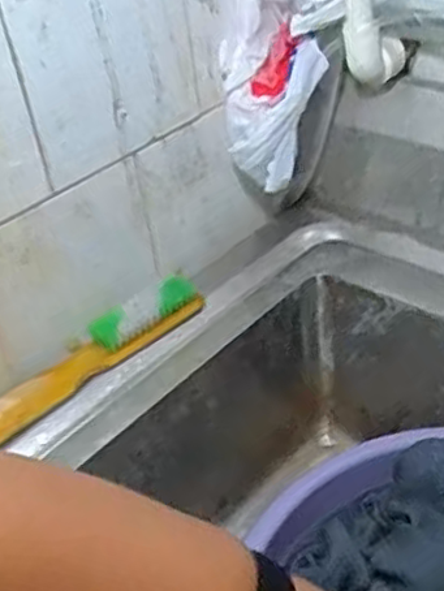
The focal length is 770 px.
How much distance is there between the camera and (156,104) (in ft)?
1.96

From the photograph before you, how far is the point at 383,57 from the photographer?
1.989ft

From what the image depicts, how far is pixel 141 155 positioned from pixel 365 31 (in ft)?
0.63

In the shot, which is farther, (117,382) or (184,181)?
(184,181)

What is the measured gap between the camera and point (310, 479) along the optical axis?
55.8 cm

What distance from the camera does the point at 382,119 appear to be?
64.9 cm

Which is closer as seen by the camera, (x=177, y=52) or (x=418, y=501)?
(x=418, y=501)

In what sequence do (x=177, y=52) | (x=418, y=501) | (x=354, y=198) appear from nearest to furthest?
(x=418, y=501) → (x=177, y=52) → (x=354, y=198)

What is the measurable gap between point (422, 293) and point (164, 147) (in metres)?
0.24

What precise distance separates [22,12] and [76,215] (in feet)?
0.46

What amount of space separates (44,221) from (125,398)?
0.14m

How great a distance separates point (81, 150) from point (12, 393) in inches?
7.00

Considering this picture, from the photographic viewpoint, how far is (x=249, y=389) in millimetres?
658

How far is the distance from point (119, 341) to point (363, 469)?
0.21 meters

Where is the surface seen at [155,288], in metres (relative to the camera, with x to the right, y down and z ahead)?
(-0.052, -0.005, 0.621)

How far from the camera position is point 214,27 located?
613 millimetres

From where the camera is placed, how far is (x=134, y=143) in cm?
58.9

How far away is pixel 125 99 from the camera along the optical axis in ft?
1.88

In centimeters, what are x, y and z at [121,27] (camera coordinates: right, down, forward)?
(-6.8, -18.4, 55.3)

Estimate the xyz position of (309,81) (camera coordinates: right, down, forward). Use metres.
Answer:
(0.069, -0.168, 0.616)

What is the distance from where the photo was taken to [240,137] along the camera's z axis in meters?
0.63

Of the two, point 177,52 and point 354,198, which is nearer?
point 177,52

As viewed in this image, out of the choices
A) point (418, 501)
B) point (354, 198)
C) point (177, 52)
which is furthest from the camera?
point (354, 198)
